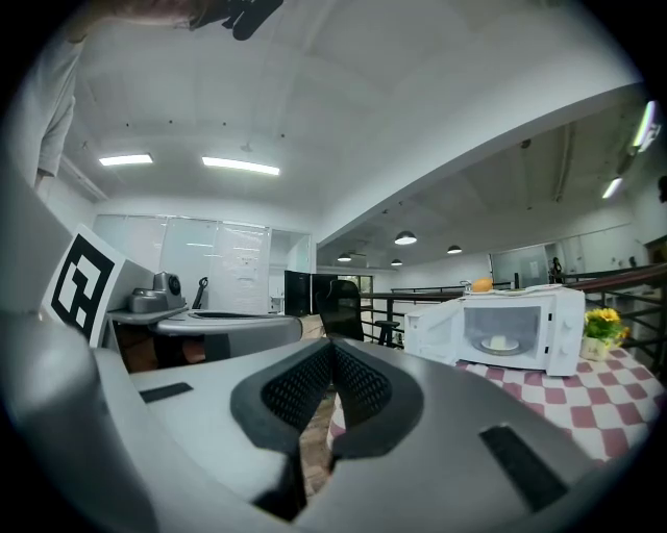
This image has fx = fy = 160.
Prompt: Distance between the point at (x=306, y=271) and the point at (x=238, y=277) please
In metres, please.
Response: About 1.466 metres, straight-line.

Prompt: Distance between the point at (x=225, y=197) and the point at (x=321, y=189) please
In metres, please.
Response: About 2.212 metres, straight-line.

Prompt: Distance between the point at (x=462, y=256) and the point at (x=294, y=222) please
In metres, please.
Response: About 5.320 metres, straight-line.

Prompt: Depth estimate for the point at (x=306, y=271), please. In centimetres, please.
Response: Maybe 353.5 centimetres.

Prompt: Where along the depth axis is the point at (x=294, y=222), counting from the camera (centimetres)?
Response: About 344.9 centimetres from the camera.

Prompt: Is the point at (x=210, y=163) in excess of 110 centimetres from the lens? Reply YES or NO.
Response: YES.

